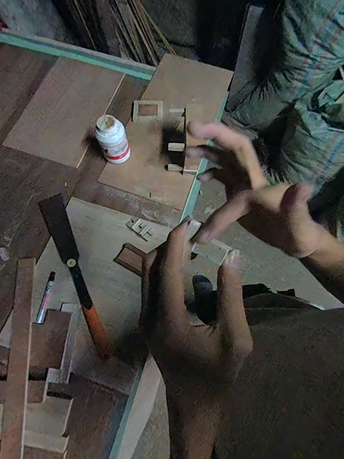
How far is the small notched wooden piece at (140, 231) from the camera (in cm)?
75.2
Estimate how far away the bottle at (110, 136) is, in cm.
77.9
